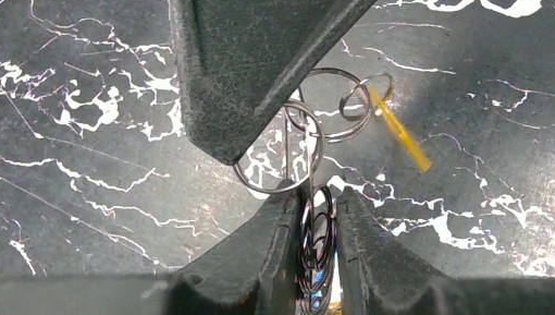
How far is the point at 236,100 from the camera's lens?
98 millimetres

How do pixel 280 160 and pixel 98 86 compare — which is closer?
pixel 280 160

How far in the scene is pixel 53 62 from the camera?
0.321 m

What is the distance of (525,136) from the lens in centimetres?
22.9

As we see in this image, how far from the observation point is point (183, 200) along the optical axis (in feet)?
0.876

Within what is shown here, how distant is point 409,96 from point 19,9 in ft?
0.919

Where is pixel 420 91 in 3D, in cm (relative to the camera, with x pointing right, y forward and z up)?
(7.9, 25.1, 3.6)

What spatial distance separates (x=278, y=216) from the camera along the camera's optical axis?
113mm

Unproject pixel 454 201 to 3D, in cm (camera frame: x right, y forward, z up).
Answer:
(8.9, 23.0, -2.2)

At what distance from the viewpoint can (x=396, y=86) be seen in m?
0.256

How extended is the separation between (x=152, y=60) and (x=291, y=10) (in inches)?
8.87

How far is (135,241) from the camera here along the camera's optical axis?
0.876ft

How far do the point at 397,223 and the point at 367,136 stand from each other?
0.162 feet

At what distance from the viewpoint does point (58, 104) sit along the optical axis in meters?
0.310

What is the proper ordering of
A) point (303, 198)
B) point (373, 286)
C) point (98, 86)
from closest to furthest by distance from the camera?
point (373, 286), point (303, 198), point (98, 86)

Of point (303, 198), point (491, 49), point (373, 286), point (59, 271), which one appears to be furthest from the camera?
point (59, 271)

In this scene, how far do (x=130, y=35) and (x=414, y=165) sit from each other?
0.200 metres

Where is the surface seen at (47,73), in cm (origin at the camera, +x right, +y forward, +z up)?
(-14.9, 32.0, 5.5)

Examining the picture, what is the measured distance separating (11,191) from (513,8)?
0.314 metres

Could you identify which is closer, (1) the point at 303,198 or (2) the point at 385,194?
(1) the point at 303,198

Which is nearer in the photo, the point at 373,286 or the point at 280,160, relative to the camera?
the point at 373,286

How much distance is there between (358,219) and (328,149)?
147 mm

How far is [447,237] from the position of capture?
0.225m
